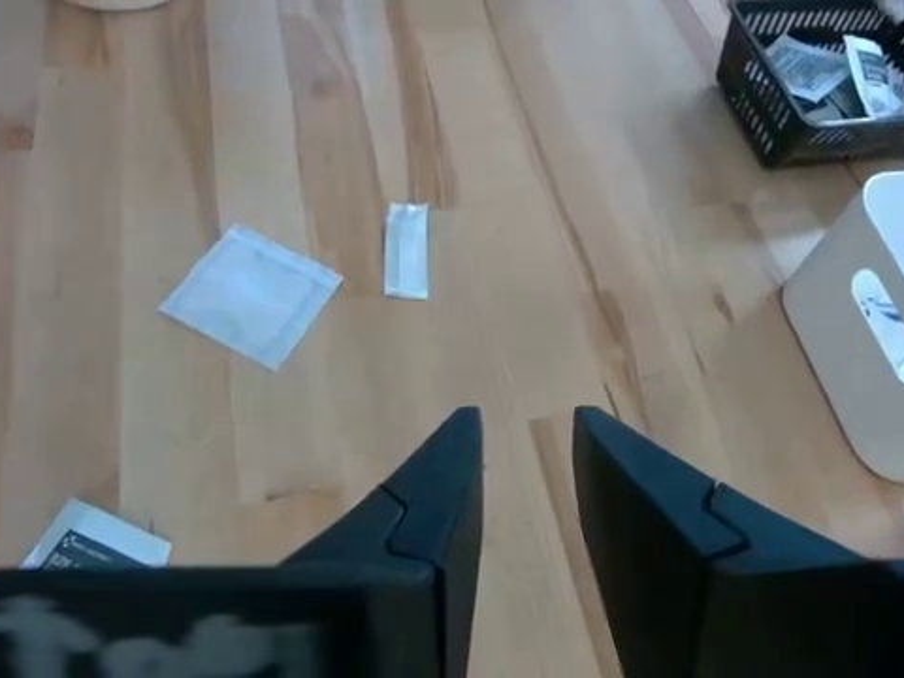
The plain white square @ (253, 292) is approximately 2.5 inches in width.
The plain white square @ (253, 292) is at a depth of 11.8 inches.
